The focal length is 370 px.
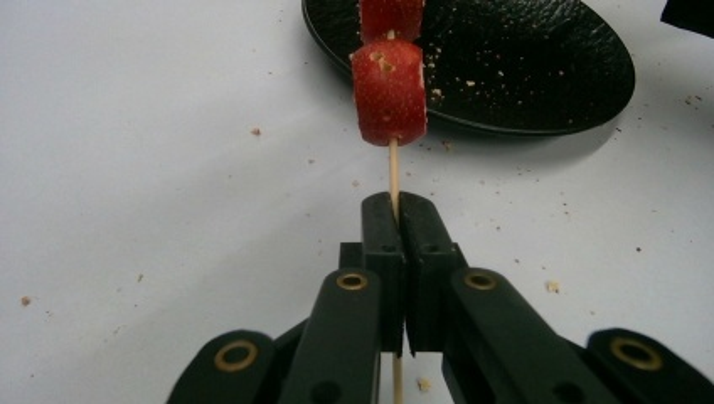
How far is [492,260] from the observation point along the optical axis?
155 millimetres

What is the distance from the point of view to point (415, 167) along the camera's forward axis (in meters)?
0.18

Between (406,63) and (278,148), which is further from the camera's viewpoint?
(278,148)

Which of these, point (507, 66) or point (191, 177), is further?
point (507, 66)

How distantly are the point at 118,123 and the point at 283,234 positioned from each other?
100mm

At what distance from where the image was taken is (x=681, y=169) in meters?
0.21

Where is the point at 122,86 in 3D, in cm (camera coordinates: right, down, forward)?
(-12.1, -5.9, 18.6)

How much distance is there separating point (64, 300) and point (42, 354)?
17 mm

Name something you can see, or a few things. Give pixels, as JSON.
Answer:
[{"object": "skewer", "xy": [393, 172]}]

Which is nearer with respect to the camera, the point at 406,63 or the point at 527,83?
the point at 406,63

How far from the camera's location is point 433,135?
195 millimetres

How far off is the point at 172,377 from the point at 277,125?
0.12 m

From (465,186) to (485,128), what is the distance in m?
0.03

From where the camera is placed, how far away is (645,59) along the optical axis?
27.5 centimetres

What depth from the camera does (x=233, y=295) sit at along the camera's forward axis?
0.13 meters

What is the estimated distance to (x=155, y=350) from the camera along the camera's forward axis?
119 mm

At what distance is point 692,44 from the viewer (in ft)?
0.98

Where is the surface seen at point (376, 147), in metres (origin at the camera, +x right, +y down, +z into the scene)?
(0.009, -0.028, 0.184)
